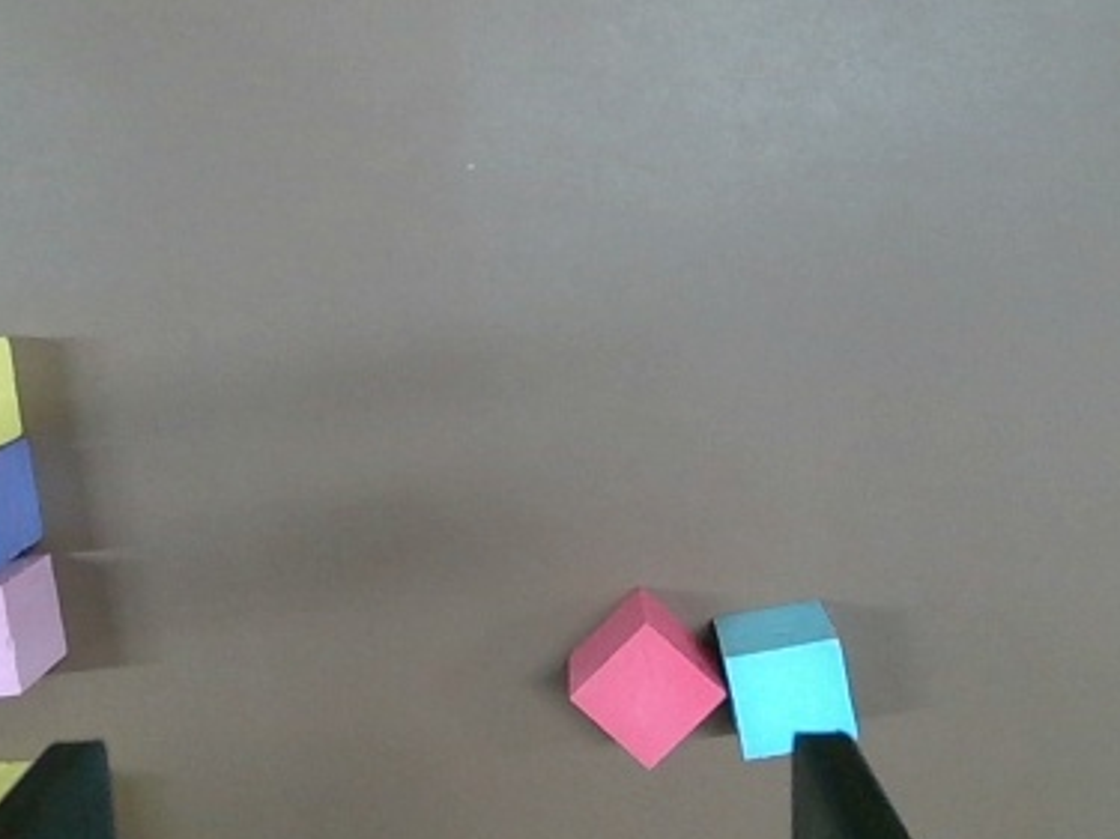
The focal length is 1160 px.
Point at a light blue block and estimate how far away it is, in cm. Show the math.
Position in the image: (786, 676)
Edges: (731, 690), (845, 665)
Span in pixels = sqrt((845 - 731)**2 + (690 - 665)**2) = 117 px
Real span ~ 6.1 cm
Distance = focal length * real span / span in pixels = 1160 * 6.1 / 117 = 60.5 cm
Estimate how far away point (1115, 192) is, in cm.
62.2
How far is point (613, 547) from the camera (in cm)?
65.5
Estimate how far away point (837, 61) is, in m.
0.62
